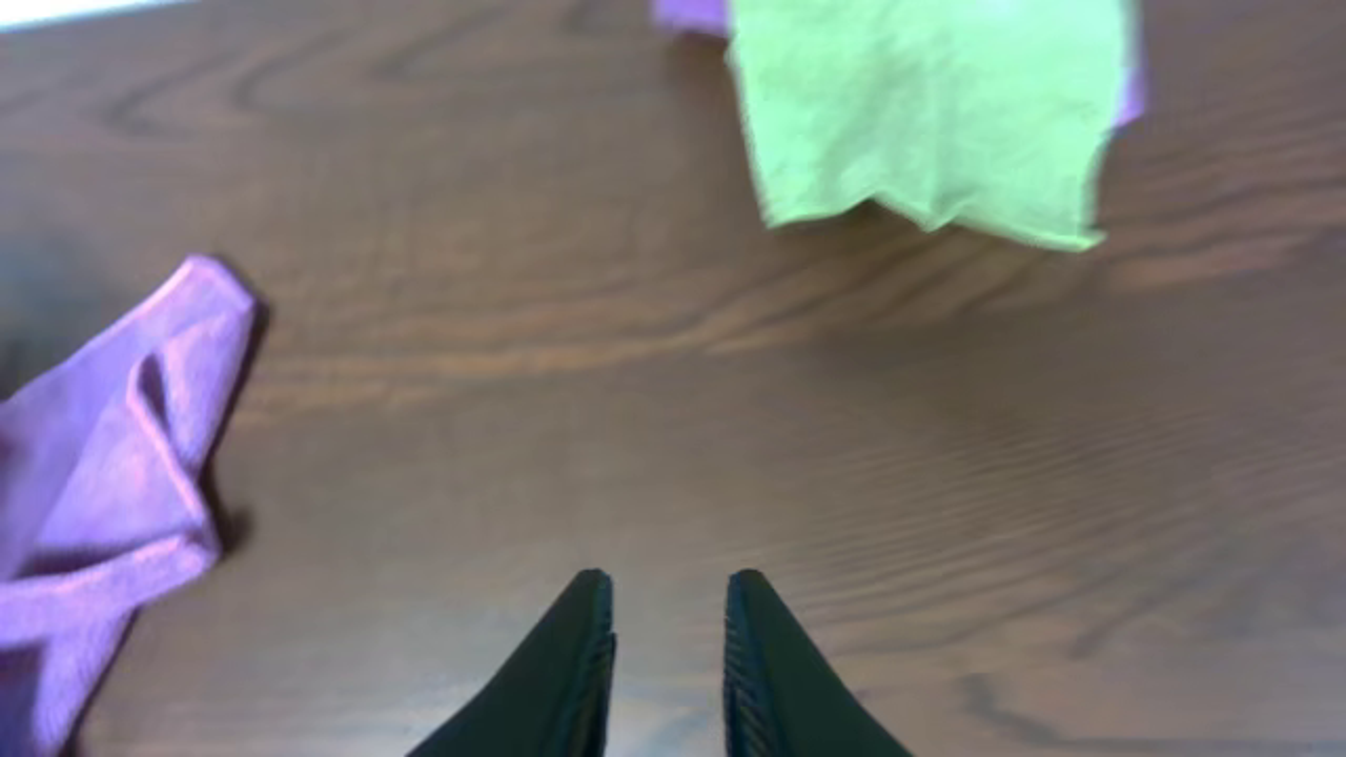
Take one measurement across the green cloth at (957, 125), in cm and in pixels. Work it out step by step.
Real span ≈ 20.9 cm
Opposite edges: (745, 125), (1111, 125)
Span in pixels = 1111 - 745 = 366 px
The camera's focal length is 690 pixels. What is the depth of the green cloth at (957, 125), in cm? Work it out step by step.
Distance from the camera = focal length · real span / span in pixels = 690 · 20.9 / 366 = 39.4 cm
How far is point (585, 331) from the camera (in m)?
0.397
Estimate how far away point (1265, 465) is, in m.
0.341
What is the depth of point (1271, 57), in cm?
42.1
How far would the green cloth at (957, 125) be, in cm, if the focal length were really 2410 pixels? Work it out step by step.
Distance from the camera = focal length · real span / span in pixels = 2410 · 20.9 / 366 = 137.6 cm
